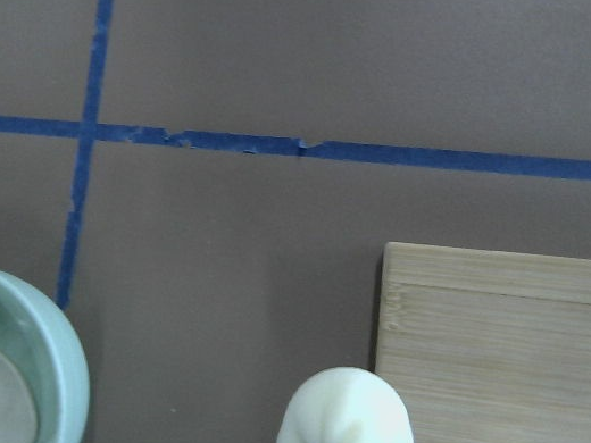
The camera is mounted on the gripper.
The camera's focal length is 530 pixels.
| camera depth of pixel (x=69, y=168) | 31.0 cm |
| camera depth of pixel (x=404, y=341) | 25.1 cm |
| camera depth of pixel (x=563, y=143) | 26.1 cm |
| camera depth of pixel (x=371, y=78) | 28.1 cm |
